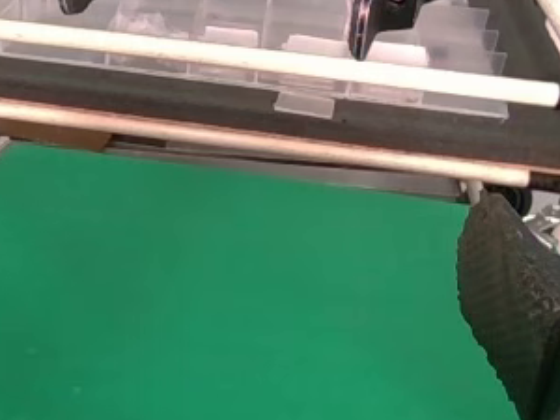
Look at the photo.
**Is the point at (12,83) less than 200 cm from the camera? Answer yes or no.**
Yes.

**the depth at the point at (223,251)?**
Roughly 75.1 cm.

**Find the distance between the point at (124,42) and the camera.**
Roughly 99.8 cm.

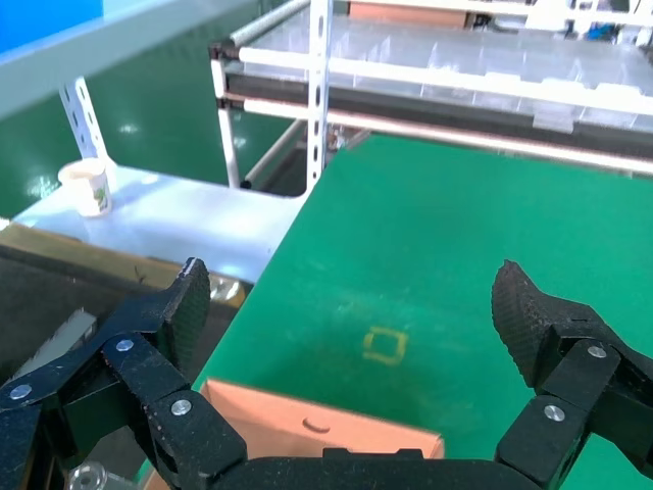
**Is the point at (370,292) less than 80 cm from the camera? Answer yes or no.**
Yes.

**the depth at the point at (74,405)?**
Roughly 9.6 cm.

**Find the distance between the point at (380,357) and the camera.**
Roughly 41.5 cm.

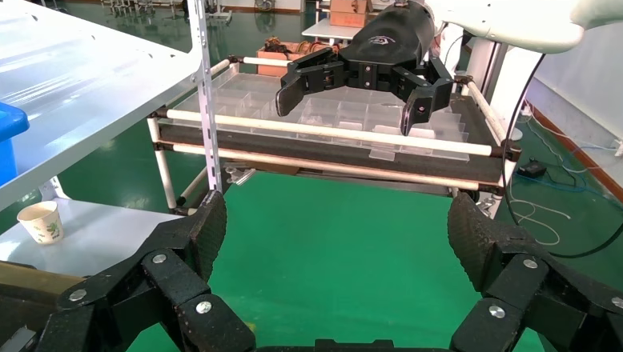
**Is the point at (111,173) less than 100 cm from the camera? Answer yes or no.**
No.

**the depth at the point at (253,228)?**
Roughly 70.0 cm.

**Find the distance between the point at (305,223) and the camera.**
Roughly 72.0 cm.

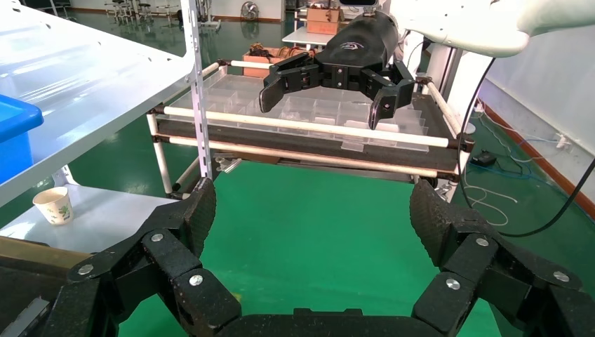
**Is the point at (507,76) less than 190 cm from the camera? Answer yes or no.**
No.

**the depth at the point at (232,177)?**
Roughly 80.9 cm.

**Find the distance between the point at (92,169) and the camera.**
Roughly 217.2 cm.

